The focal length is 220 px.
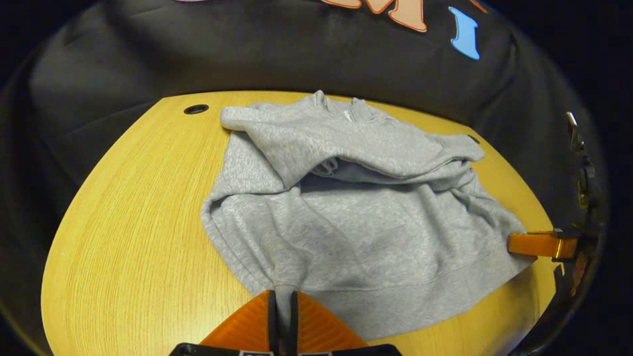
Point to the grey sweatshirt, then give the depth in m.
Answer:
(354, 229), 0.200 m

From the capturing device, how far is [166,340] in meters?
0.08

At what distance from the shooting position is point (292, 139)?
0.660ft

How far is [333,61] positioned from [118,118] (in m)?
0.59

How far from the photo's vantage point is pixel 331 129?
10.72 inches

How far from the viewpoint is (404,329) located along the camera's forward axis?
120 mm

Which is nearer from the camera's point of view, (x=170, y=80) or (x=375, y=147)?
(x=375, y=147)

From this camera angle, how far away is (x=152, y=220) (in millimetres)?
169

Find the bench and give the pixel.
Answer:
(140, 242)

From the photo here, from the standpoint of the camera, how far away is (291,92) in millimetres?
520

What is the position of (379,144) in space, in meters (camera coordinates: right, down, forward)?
(0.092, -0.057, 0.299)

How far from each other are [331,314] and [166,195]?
0.22m

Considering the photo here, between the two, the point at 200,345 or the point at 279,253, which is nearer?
the point at 200,345

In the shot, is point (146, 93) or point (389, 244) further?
point (146, 93)

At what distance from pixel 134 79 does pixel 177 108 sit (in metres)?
0.19

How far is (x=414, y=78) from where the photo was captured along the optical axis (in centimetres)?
51.5

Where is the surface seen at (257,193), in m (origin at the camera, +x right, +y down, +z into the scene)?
(-0.060, 0.017, 0.212)

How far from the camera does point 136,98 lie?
0.38 m

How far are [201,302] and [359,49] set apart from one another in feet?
2.07
